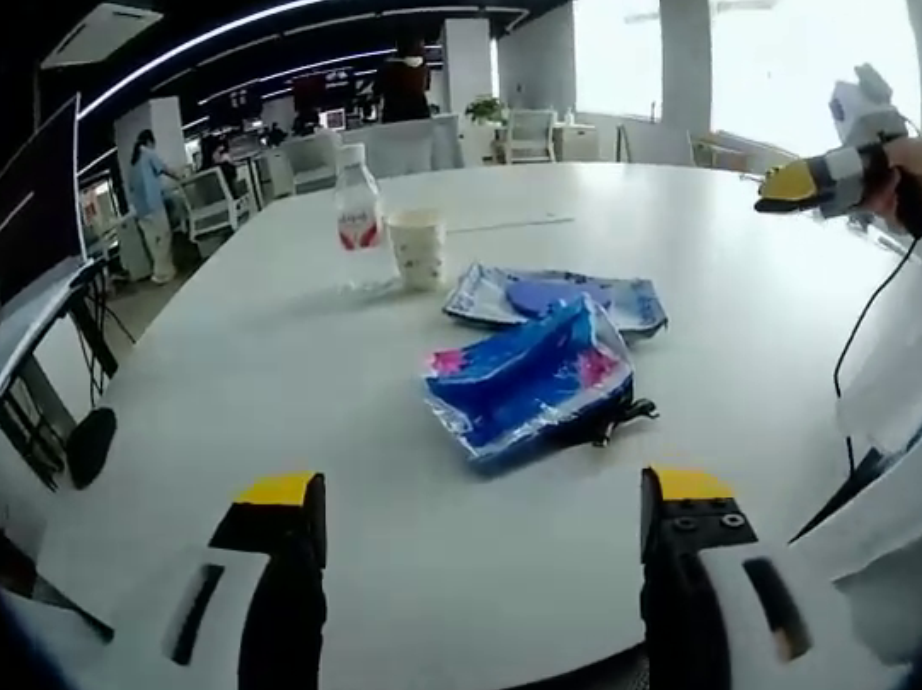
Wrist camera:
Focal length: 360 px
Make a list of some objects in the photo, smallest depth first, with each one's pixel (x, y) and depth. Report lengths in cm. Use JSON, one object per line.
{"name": "black clip", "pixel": [639, 408], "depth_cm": 22.9}
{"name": "blue plastic package", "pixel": [503, 396], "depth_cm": 23.6}
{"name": "blue plastic package", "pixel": [491, 297], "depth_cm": 37.6}
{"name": "paper cup", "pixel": [416, 237], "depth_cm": 37.7}
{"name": "clear plastic bottle", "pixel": [368, 264], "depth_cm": 38.9}
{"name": "white office chair", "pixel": [396, 149], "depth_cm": 121.9}
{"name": "white office chair", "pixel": [447, 152], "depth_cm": 126.8}
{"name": "white office chair", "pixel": [208, 203], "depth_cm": 216.5}
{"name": "white office chair", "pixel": [314, 166], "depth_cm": 247.6}
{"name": "white office chair", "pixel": [662, 143], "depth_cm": 268.8}
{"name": "black monitor", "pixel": [334, 120], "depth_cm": 292.6}
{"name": "white office chair", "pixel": [529, 133], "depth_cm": 312.1}
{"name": "green potted plant", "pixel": [484, 109], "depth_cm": 336.1}

